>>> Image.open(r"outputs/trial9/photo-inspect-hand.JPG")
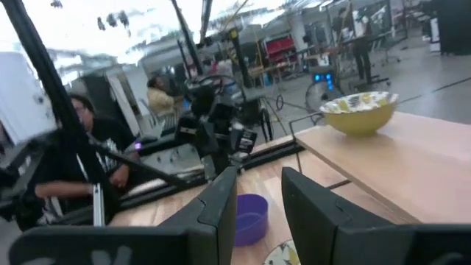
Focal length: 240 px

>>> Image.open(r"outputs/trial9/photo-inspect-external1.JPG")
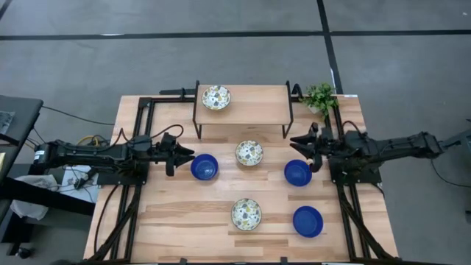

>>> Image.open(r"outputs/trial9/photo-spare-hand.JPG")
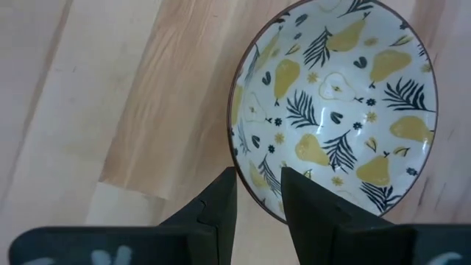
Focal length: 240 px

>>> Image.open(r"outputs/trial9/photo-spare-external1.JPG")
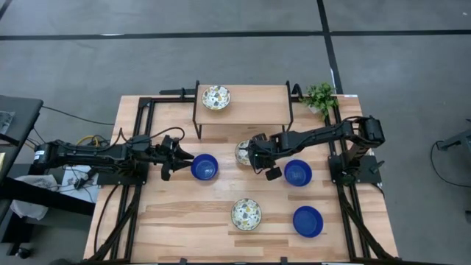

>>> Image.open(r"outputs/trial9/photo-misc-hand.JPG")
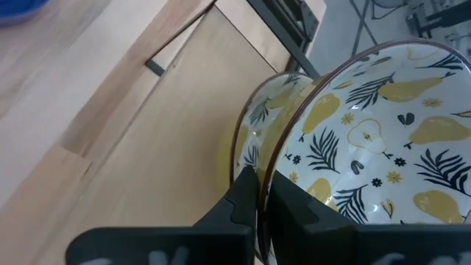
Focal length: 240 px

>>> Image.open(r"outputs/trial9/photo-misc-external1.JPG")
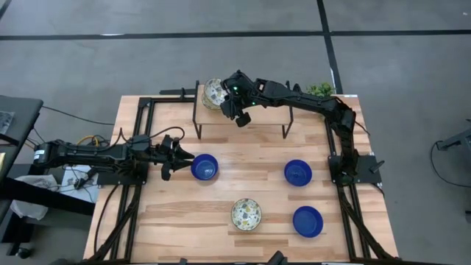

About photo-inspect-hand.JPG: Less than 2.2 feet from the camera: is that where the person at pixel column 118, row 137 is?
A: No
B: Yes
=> A
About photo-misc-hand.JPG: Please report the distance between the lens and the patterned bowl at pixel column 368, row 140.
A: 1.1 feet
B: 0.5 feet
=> B
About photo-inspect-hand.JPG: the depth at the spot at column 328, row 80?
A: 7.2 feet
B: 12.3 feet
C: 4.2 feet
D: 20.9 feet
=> B
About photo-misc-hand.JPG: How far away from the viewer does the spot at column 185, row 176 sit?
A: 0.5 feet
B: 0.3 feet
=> A
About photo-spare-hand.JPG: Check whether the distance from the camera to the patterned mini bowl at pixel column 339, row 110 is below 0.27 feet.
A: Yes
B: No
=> B
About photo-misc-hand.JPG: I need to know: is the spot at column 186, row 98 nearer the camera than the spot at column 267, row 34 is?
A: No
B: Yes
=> B
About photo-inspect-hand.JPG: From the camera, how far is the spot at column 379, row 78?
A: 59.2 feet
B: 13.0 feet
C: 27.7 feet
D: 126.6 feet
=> B
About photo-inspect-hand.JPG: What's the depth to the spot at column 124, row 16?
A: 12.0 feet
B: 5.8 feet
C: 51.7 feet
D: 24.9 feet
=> A
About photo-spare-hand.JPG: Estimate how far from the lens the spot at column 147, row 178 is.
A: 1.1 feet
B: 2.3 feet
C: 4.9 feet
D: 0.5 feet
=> D
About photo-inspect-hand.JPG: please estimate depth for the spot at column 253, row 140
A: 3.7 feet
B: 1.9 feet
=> B
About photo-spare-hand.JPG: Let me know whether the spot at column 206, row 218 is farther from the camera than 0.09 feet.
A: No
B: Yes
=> B
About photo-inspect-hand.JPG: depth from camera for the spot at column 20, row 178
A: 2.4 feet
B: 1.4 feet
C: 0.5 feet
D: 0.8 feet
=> A
